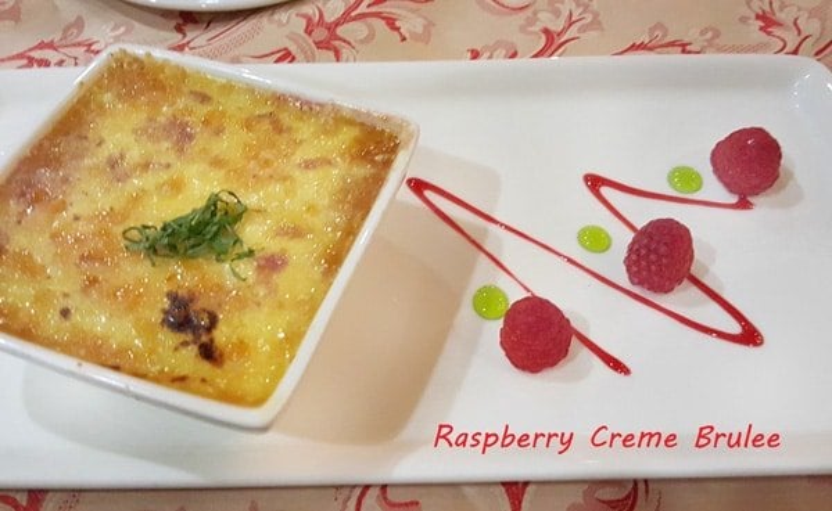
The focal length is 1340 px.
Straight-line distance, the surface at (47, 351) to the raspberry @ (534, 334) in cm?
12.6 cm.
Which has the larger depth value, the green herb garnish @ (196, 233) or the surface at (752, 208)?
The surface at (752, 208).
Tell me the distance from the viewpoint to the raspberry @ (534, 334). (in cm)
35.9 cm.
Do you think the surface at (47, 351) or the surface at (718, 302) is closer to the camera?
The surface at (47, 351).
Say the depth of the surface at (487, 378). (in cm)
36.5 cm.
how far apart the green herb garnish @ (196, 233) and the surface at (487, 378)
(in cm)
8.8 cm.
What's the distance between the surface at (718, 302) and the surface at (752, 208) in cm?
3.9 cm.
